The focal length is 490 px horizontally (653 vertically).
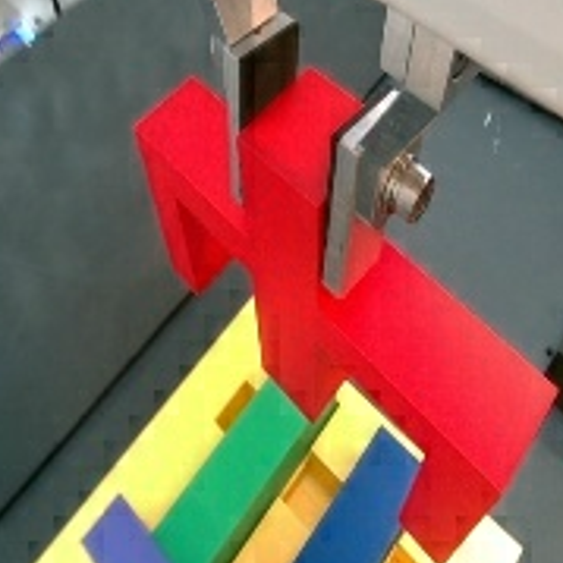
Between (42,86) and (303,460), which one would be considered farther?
(42,86)

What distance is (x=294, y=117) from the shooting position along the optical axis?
14.3 centimetres

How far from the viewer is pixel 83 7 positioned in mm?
408

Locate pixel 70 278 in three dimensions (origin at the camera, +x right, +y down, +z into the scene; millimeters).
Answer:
(-176, -2, 406)

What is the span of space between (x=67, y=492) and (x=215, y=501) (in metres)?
0.166

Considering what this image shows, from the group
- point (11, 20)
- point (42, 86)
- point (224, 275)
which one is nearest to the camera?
point (42, 86)

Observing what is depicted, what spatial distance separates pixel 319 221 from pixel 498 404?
0.064m

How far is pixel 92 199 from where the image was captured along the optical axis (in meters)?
0.415

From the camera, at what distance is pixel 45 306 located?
39.7cm

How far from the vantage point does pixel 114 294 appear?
42.5 centimetres

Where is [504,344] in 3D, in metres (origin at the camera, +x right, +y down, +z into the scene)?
(0.066, 0.014, 0.146)

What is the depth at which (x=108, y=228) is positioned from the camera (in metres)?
0.422

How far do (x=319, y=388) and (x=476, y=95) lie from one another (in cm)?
46.5

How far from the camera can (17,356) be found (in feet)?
1.265

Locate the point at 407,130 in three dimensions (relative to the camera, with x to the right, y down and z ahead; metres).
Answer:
(0.029, -0.026, 0.116)

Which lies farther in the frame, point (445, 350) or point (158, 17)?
point (158, 17)

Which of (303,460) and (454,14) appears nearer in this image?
(454,14)

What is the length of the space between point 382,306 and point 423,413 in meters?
0.028

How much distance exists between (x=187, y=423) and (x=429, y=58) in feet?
0.947

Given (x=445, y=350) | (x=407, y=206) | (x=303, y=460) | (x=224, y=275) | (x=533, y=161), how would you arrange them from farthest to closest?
(x=533, y=161) > (x=224, y=275) > (x=303, y=460) > (x=445, y=350) > (x=407, y=206)

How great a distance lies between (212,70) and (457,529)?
396 millimetres

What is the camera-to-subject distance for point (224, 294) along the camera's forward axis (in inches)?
18.39

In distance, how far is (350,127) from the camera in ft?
0.383
